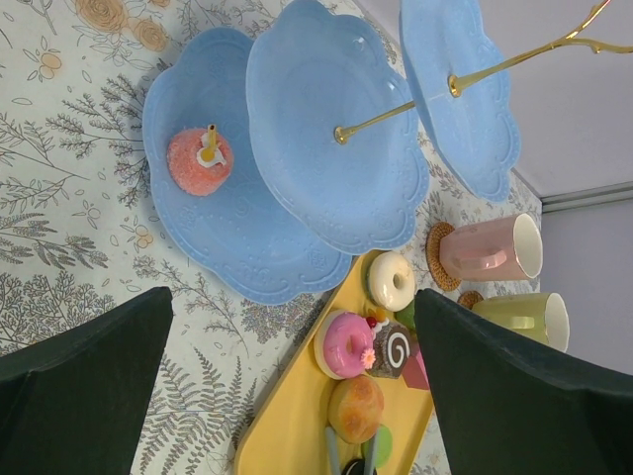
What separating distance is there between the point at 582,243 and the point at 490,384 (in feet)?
3.099

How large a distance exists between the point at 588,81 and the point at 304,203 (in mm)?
575

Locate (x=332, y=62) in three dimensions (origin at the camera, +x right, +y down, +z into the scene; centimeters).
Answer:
(1.2, -13.8, 33.7)

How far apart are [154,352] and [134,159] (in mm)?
241

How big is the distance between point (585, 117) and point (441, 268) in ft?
1.221

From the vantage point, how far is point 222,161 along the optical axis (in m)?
0.337

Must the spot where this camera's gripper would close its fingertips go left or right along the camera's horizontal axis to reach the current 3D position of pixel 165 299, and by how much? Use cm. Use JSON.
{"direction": "left", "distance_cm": 4.4}

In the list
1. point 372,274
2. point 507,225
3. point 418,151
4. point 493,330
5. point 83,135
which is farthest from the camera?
point 507,225

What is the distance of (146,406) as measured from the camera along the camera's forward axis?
12.5 centimetres

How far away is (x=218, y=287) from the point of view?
366 millimetres

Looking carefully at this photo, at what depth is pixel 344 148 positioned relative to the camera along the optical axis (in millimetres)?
343

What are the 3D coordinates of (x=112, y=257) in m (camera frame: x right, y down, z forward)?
(-0.152, 0.015, 0.309)

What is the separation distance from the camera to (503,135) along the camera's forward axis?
0.305 meters

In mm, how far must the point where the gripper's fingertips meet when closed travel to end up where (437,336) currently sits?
50

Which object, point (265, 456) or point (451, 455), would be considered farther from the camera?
point (265, 456)

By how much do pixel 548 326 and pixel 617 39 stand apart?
38.5 centimetres

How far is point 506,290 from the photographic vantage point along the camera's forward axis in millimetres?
755

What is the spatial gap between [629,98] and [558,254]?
0.359m

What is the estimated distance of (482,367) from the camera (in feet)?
0.320

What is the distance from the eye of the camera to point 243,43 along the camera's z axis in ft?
1.266

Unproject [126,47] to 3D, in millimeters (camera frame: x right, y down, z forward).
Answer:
(-155, -154, 338)

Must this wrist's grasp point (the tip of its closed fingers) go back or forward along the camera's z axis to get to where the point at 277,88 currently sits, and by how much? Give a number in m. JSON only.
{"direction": "forward", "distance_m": 0.146}

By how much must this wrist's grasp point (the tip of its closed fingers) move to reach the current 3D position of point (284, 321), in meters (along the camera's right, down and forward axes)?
(-0.023, 0.061, 0.261)

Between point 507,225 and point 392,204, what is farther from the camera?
point 507,225

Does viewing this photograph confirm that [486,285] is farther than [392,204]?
Yes

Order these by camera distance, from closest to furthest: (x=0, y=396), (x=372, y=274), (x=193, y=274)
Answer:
(x=0, y=396) < (x=193, y=274) < (x=372, y=274)

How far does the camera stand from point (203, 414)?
0.342 m
